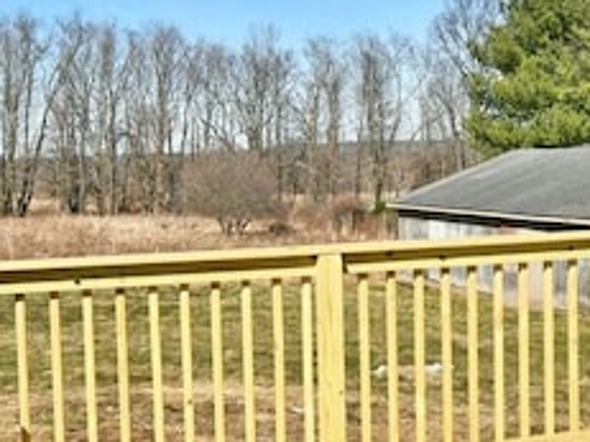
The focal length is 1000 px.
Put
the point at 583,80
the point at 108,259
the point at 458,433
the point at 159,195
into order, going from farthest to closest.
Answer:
the point at 159,195, the point at 583,80, the point at 458,433, the point at 108,259

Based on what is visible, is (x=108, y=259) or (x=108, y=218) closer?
(x=108, y=259)

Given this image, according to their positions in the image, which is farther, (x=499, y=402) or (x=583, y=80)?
(x=583, y=80)

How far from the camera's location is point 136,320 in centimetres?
1418

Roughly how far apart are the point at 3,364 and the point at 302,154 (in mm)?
18020

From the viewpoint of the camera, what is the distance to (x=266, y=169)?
2630 centimetres

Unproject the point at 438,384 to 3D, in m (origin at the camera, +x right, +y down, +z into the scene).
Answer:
(1.36, 1.55, 9.49)

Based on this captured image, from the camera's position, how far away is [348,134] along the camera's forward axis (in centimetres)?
2887

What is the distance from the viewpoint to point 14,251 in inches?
791

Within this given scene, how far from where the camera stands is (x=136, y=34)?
28045mm

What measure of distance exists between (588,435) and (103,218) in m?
22.0

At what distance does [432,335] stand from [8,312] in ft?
21.5

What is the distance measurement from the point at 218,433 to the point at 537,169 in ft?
47.4

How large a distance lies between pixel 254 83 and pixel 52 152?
5.93m

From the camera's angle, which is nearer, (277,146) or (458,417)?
(458,417)

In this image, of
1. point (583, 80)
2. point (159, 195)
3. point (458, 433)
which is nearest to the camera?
point (458, 433)

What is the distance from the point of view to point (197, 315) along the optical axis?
1466cm

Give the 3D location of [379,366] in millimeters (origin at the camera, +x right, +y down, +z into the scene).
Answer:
(889, 1525, 10495)

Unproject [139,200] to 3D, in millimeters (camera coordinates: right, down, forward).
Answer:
(-4255, -563, 27751)

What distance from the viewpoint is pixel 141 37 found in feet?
92.1

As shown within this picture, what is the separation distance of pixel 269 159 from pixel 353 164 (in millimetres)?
2684

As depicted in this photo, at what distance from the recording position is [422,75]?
29.5 m

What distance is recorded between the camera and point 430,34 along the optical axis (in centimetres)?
2941
